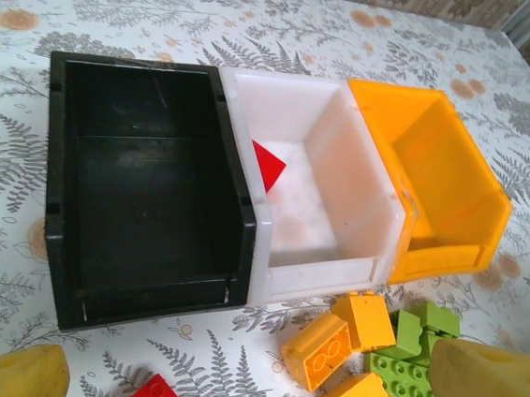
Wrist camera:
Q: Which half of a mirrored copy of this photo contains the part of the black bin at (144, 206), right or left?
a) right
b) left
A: a)
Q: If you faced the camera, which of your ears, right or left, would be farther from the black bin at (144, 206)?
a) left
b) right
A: a)
